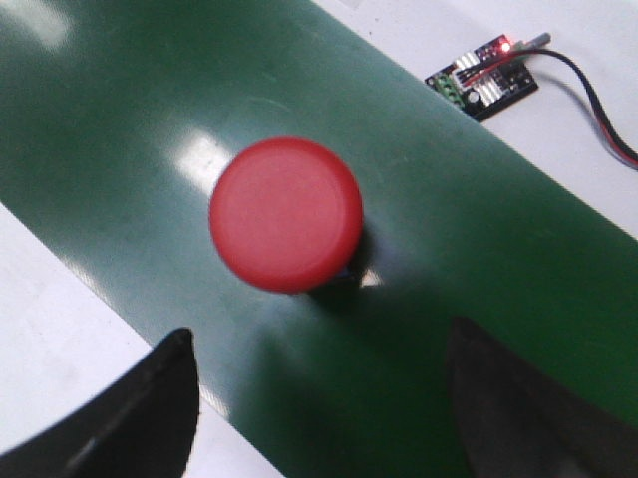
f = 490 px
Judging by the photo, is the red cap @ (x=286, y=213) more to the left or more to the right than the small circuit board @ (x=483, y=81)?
Left
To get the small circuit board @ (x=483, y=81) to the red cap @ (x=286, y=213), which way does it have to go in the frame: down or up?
Down
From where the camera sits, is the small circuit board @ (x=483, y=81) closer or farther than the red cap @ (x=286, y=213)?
Farther
